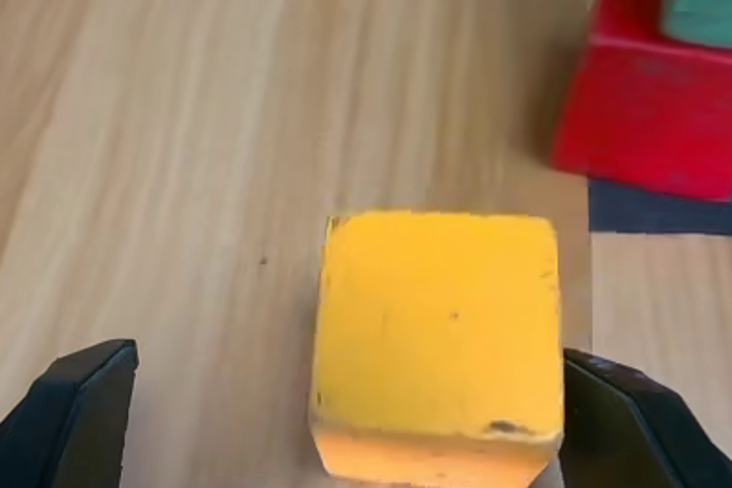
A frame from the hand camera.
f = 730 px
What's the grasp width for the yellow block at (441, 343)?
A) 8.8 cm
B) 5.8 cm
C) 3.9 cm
C
